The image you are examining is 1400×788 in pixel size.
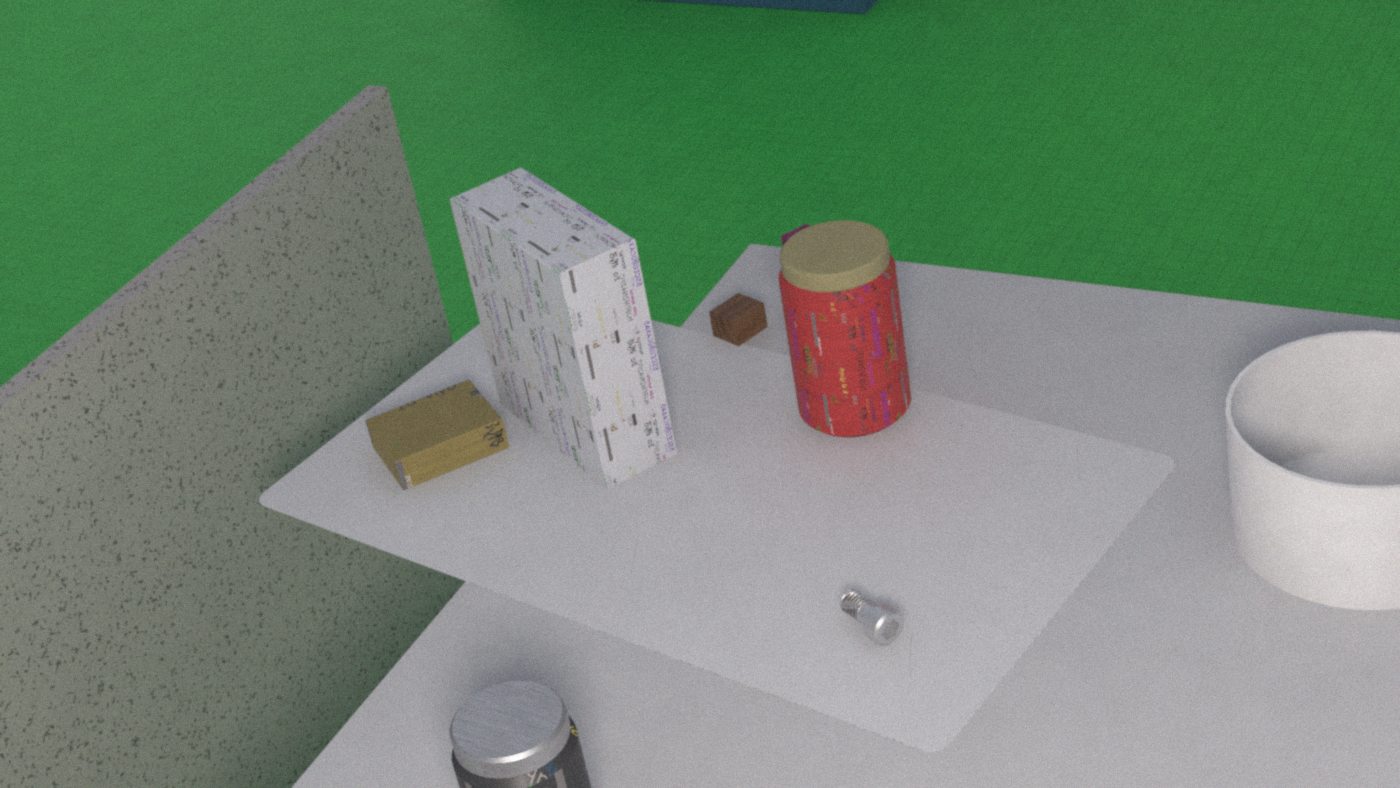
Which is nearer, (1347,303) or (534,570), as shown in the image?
(534,570)

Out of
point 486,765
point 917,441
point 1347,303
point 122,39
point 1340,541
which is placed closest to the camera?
point 486,765

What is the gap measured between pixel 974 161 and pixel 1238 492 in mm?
2312

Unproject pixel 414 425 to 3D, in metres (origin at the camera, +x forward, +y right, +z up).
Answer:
(1.599, -0.213, -0.023)

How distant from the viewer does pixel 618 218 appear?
3.63 m

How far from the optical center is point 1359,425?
143.1cm

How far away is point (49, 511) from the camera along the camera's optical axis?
1603 millimetres

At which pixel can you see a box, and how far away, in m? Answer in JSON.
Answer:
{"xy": [566, 325], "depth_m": 1.468}

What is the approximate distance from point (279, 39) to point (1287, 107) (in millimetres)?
2094

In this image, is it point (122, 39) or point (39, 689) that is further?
point (122, 39)

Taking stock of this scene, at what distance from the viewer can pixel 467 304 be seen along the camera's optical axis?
11.396 ft

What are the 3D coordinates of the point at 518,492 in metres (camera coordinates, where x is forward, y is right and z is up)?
(1.554, -0.131, -0.071)

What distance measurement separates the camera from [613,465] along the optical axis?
153.3 cm

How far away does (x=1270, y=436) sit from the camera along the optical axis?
4.664 ft

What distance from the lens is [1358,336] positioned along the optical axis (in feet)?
4.58

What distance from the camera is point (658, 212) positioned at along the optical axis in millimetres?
3631

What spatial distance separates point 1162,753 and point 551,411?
1.749ft

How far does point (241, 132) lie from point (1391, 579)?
3.20 m
